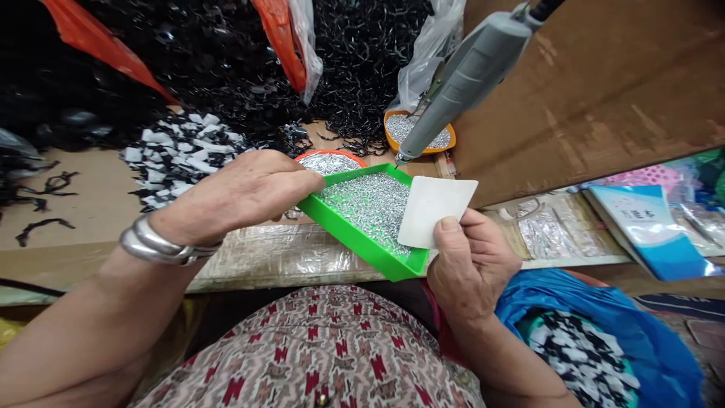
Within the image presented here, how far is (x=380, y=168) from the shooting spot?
340mm

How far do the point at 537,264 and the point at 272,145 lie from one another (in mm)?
597

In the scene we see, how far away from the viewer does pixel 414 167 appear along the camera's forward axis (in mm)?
397

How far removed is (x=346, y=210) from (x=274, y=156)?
102 millimetres

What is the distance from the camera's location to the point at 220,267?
0.875 ft

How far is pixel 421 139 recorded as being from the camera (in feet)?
0.698

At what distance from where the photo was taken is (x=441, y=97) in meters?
0.160

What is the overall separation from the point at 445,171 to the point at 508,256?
0.968ft

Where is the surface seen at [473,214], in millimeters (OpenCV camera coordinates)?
(100, 16, 154)

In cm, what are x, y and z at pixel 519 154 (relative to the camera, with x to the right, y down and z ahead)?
(23.1, -9.0, 25.5)

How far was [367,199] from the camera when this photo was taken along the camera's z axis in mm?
239

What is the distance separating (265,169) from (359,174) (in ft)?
0.589

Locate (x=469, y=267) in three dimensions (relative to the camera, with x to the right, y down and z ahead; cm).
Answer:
(8.6, 6.8, 13.7)

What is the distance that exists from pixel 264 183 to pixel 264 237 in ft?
0.730

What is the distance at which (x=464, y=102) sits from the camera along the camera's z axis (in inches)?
6.15

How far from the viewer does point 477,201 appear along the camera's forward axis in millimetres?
324

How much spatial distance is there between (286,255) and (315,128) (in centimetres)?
35.8

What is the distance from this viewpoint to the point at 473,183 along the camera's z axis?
14.8cm
